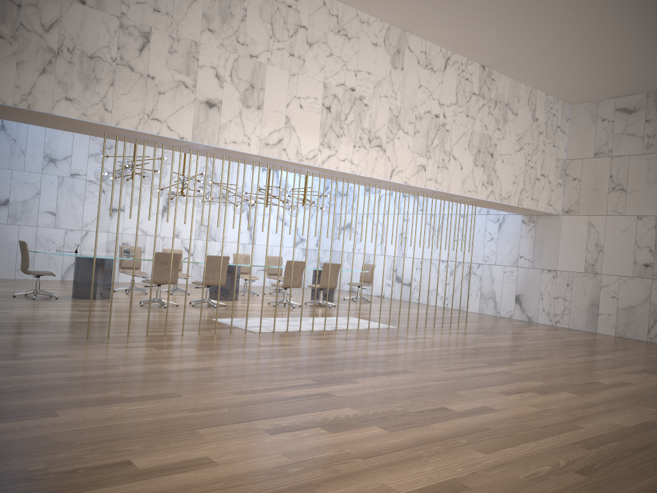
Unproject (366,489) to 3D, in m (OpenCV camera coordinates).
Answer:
(0.21, 1.33, 3.13)

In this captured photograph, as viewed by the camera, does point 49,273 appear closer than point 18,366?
No

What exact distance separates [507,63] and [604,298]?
532cm

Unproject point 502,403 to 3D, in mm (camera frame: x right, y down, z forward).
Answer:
(1625, 1464, 5309)

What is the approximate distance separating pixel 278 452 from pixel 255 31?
5880mm

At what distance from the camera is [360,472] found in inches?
132

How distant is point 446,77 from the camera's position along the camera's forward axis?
33.2 feet

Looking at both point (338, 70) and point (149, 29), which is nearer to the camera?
point (149, 29)

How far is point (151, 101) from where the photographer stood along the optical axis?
22.3ft

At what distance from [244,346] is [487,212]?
29.9ft

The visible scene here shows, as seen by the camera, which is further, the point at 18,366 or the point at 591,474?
the point at 18,366

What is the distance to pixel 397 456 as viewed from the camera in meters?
3.67

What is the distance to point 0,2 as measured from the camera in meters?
5.78

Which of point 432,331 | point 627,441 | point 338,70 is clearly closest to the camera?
point 627,441

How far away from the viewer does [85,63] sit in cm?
632

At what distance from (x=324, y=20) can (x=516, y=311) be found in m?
8.41

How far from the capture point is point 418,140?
974cm

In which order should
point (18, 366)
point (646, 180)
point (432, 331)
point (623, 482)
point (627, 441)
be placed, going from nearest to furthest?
point (623, 482) < point (627, 441) < point (18, 366) < point (432, 331) < point (646, 180)

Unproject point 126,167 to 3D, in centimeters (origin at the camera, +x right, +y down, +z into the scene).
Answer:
(-371, -146, 1045)

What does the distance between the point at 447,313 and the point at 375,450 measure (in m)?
10.2

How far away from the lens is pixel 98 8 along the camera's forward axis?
251 inches

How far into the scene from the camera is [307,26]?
8172mm

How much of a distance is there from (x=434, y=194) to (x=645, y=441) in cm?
689
